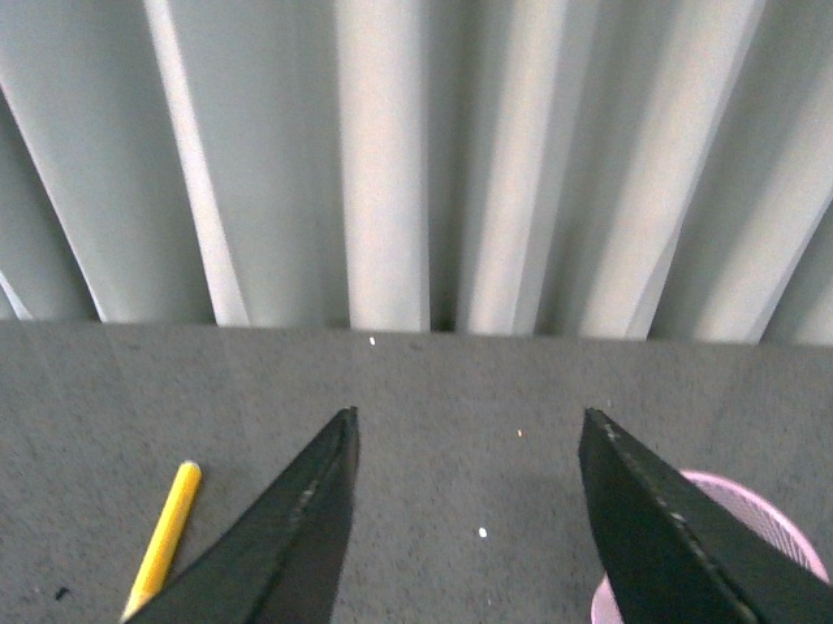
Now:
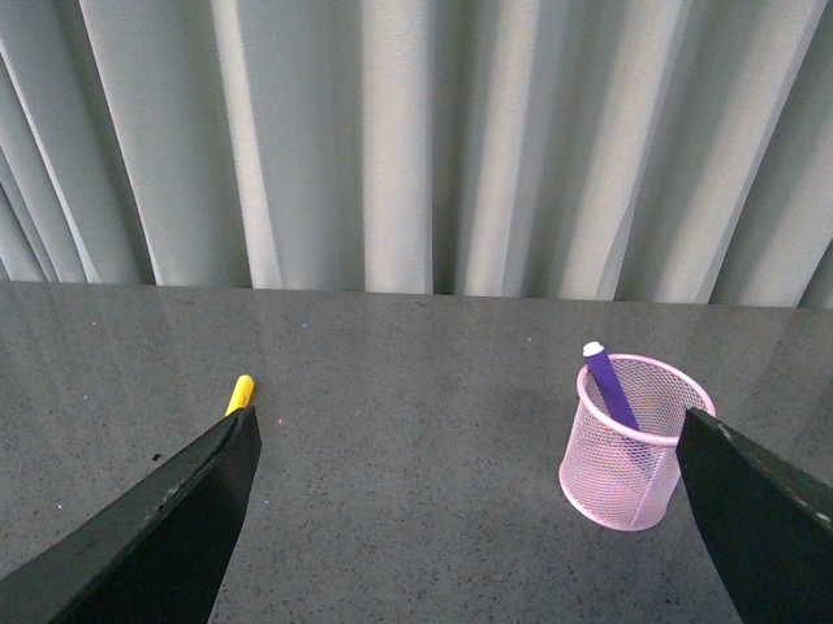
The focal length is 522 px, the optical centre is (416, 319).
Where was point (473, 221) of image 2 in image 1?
[478, 247]
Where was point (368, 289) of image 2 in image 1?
[353, 324]
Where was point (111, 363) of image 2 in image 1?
[26, 438]
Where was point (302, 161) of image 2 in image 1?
[266, 176]
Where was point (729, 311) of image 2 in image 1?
[787, 353]
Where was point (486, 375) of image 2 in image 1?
[494, 452]
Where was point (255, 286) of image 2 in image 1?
[218, 323]
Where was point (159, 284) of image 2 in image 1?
[103, 320]
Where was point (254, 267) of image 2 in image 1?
[215, 300]
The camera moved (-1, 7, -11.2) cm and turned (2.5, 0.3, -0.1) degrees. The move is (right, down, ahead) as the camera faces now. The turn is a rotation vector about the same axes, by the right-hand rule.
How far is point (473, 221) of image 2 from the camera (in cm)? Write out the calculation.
Same point in image 1: (478, 247)
Lens distortion: small
With the camera's turn undone = (478, 247) rotated by (-2.5, -0.3, 0.1) degrees = (475, 270)
Disparity in y = 270 - 221 = 49 px
Pixels from centre = 270 - 319 = -49 px
Depth = (focal length × move down - pixels from centre × move ahead) / disparity = (522 × 7 - (-49) × (-11.2)) / 49 = (3654 - 548.8) / 49 = 3105.2 / 49 = 63.4 cm
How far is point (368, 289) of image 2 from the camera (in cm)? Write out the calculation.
Same point in image 1: (353, 324)
Lens distortion: small
With the camera's turn undone = (353, 324) rotated by (-2.5, -0.3, 0.1) degrees = (350, 347)
Disparity in y = 347 - 289 = 58 px
Pixels from centre = 347 - 319 = 28 px
Depth = (focal length × move down - pixels from centre × move ahead) / disparity = (522 × 7 - 28 × (-11.2)) / 58 = (3654 - (-313.6)) / 58 = 3967.6 / 58 = 68.4 cm
